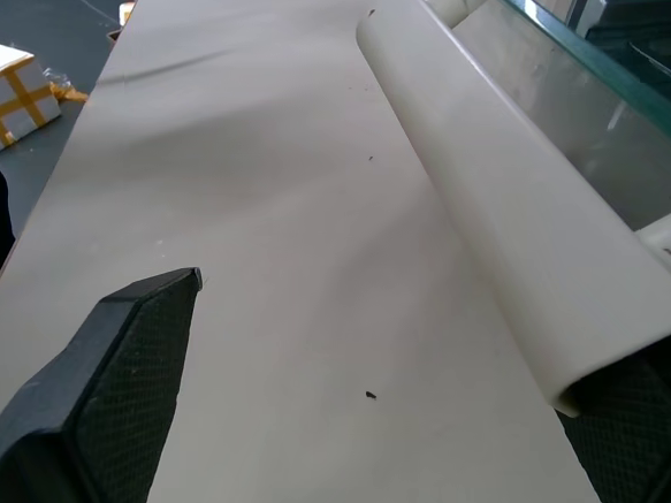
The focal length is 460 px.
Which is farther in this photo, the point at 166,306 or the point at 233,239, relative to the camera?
the point at 233,239

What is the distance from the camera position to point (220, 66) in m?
0.358

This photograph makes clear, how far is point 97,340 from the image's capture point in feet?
0.217

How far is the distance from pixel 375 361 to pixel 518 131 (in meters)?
0.106

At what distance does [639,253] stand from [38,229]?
0.264 m

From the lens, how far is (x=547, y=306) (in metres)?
0.073

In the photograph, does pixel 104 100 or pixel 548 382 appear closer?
pixel 548 382

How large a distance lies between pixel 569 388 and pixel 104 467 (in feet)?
0.231

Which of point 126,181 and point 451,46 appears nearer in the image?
point 451,46

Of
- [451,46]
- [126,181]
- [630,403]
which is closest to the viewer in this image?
[630,403]

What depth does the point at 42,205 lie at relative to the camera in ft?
0.823

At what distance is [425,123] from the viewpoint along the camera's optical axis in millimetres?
109

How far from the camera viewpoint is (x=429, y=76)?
0.112 m

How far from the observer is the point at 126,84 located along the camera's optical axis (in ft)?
1.135

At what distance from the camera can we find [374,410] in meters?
0.158

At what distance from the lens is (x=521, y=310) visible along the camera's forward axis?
0.257 feet

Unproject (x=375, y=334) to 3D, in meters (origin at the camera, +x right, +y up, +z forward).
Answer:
(0.016, -0.033, 0.179)

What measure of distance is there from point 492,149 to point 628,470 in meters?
0.060

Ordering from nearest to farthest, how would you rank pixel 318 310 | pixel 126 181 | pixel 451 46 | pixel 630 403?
pixel 630 403
pixel 451 46
pixel 318 310
pixel 126 181

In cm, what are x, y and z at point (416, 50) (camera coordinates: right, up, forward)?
(2.1, 5.3, 11.9)

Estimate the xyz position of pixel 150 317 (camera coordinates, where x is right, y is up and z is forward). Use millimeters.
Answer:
(-30, -11, 74)

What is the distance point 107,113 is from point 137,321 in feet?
0.978

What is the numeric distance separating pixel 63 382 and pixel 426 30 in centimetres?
11.4
